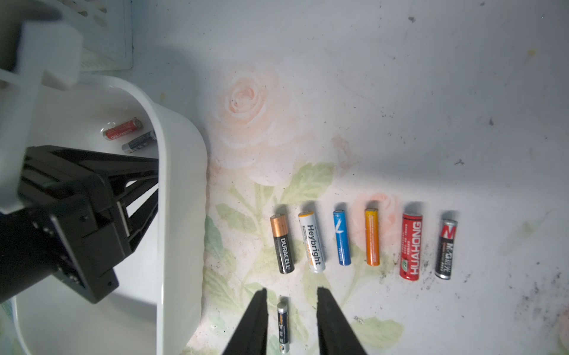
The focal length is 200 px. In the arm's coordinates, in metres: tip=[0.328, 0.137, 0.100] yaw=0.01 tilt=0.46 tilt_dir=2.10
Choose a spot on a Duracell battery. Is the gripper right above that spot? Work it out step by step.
Duracell battery: at (279, 227)
Where the gripper would land: (308, 240)
Offset right in the picture ≈ -0.025 m
Offset up in the picture ≈ 0.008 m
Picture right, in the arm's axes = (cos(yaw), sin(yaw)) = (cos(0.01), sin(0.01)) = (1.000, 0.010)
Picture up, in the arm's axes = (-sin(yaw), cos(yaw)) = (-0.010, 1.000)
Move = offset right · picture right + offset up · picture up = -0.025 · (1.000, 0.010) + 0.008 · (-0.010, 1.000) = (-0.025, 0.008) m
Goal = tip + move = (0.328, 0.137) + (-0.025, 0.008) = (0.303, 0.145) m
Distance to move = √((-0.025)² + 0.008²) = 0.026 m
Lined up (within 0.02 m)? 0.026 ≥ 0.02, so no
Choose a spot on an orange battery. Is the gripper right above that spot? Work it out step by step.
Orange battery: at (372, 223)
Where the gripper would land: (308, 240)
Offset right in the picture ≈ 0.050 m
Offset up in the picture ≈ 0.015 m
Picture right, in the arm's axes = (cos(yaw), sin(yaw)) = (cos(0.01), sin(0.01)) = (1.000, 0.010)
Picture up, in the arm's axes = (-sin(yaw), cos(yaw)) = (-0.010, 1.000)
Move = offset right · picture right + offset up · picture up = 0.050 · (1.000, 0.010) + 0.015 · (-0.010, 1.000) = (0.050, 0.015) m
Goal = tip + move = (0.328, 0.137) + (0.050, 0.015) = (0.378, 0.152) m
Distance to move = √(0.050² + 0.015²) = 0.052 m
Lined up (within 0.02 m)? 0.052 ≥ 0.02, so no
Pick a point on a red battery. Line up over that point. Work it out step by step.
Red battery: at (131, 126)
Where the gripper would land: (308, 240)
Offset right in the picture ≈ -0.179 m
Offset up in the picture ≈ 0.095 m
Picture right, in the arm's axes = (cos(yaw), sin(yaw)) = (cos(0.01), sin(0.01)) = (1.000, 0.010)
Picture up, in the arm's axes = (-sin(yaw), cos(yaw)) = (-0.010, 1.000)
Move = offset right · picture right + offset up · picture up = -0.179 · (1.000, 0.010) + 0.095 · (-0.010, 1.000) = (-0.180, 0.093) m
Goal = tip + move = (0.328, 0.137) + (-0.180, 0.093) = (0.148, 0.230) m
Distance to move = √((-0.180)² + 0.093²) = 0.203 m
Lined up before moving (within 0.02 m)? 0.203 ≥ 0.02, so no
